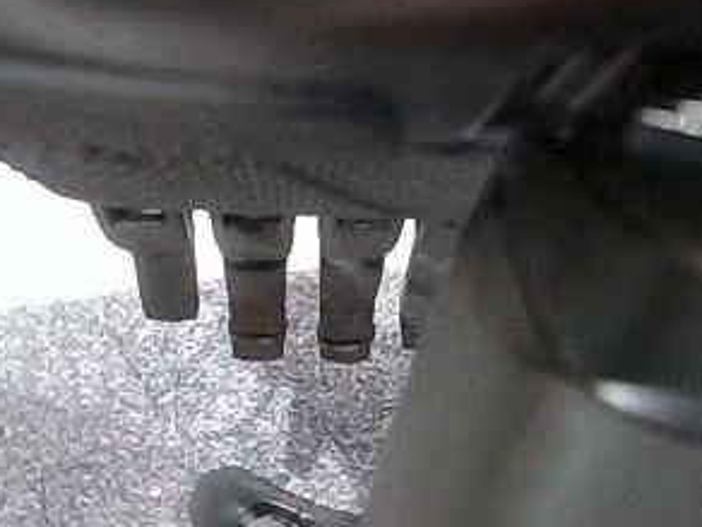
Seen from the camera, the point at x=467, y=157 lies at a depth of 70 millimeters.
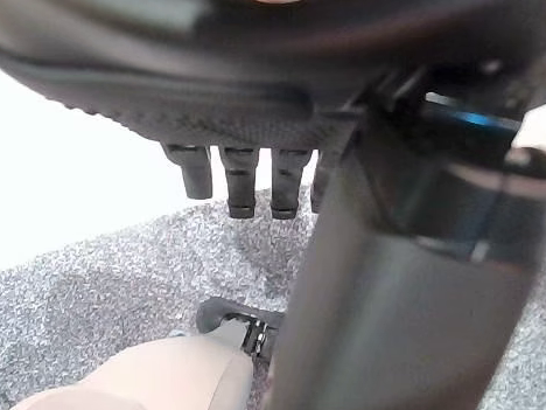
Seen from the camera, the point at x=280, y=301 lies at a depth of 490 millimeters.
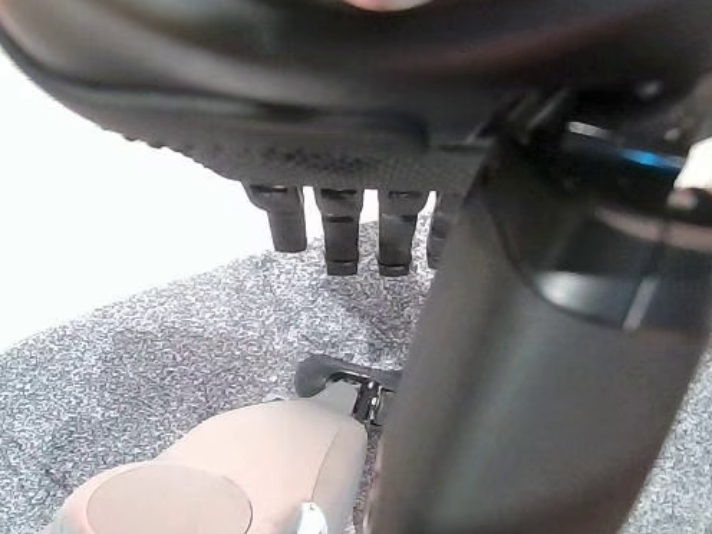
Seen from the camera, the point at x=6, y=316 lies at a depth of 494 millimeters.
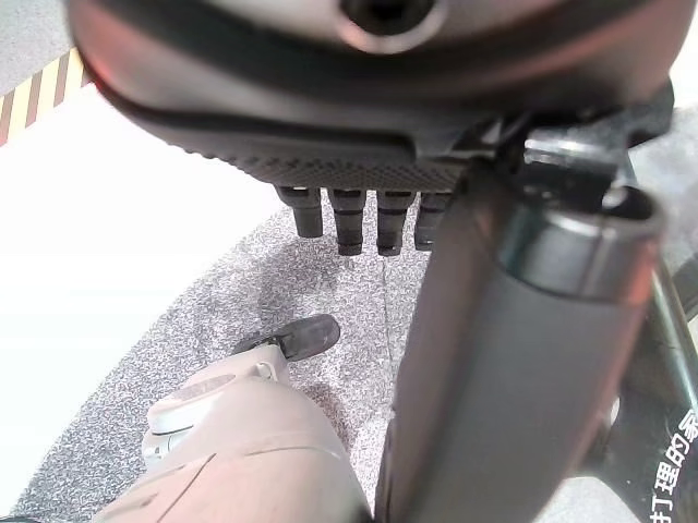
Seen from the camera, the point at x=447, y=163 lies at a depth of 68 millimeters.
